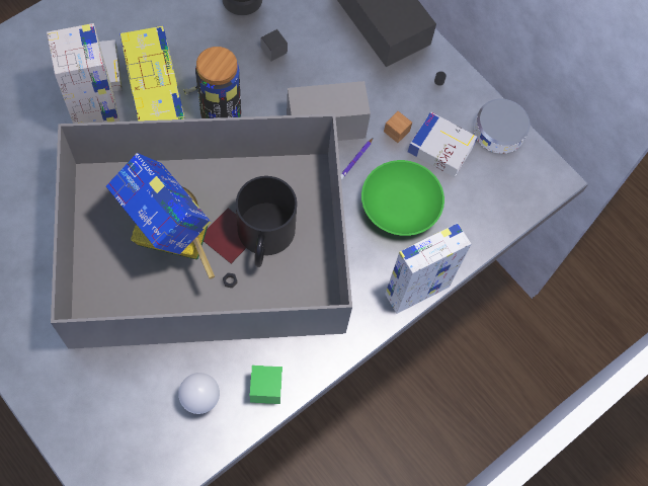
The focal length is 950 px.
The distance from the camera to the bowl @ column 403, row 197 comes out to 148 cm.
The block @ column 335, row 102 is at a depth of 146 cm.
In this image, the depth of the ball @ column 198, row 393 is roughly 130 cm.
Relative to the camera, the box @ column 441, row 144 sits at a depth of 150 cm.
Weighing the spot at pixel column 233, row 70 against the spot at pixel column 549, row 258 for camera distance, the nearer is the spot at pixel column 233, row 70.
